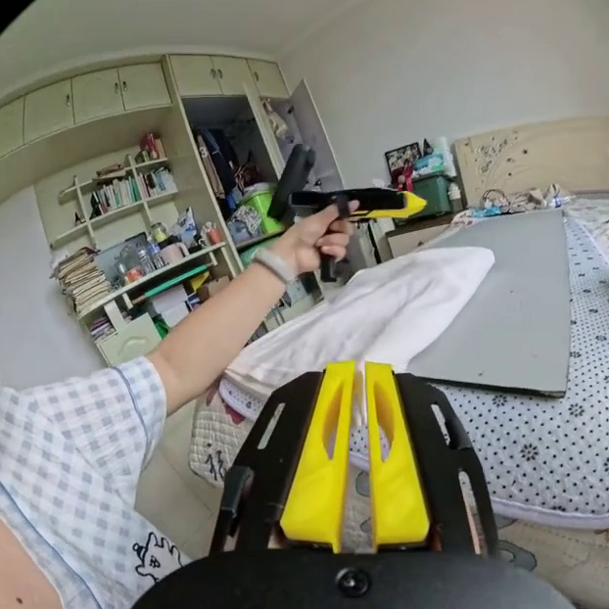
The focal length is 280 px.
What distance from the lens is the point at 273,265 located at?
1.376 feet

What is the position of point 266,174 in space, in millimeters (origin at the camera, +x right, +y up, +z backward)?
(-461, 1483, -3075)

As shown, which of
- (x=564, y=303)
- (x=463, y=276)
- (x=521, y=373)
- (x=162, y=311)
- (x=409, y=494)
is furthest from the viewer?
(x=162, y=311)

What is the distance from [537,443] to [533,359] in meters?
0.080

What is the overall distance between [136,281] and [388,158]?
2.616m

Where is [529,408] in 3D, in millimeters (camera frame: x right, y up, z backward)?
(158, -67, -143)

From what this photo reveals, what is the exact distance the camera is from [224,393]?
40.5 cm

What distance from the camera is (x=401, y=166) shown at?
235.0cm

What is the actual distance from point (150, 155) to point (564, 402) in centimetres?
358.9

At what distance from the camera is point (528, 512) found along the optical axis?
9.6 cm

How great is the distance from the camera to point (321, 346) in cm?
35.7

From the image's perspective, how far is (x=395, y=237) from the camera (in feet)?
7.684

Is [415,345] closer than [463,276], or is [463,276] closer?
[415,345]

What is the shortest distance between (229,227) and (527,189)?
2737 millimetres

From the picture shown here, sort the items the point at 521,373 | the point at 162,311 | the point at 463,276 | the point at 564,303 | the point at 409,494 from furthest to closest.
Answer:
the point at 162,311, the point at 463,276, the point at 564,303, the point at 521,373, the point at 409,494

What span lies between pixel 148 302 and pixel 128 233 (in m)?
0.852

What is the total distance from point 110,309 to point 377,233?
238.7 centimetres

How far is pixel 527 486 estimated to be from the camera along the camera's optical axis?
4.22 inches

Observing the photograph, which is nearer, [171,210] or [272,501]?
[272,501]

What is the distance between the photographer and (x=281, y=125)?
309.7cm

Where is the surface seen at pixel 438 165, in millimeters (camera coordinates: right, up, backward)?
(1092, 1272, -2139)

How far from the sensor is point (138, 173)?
2.613 metres
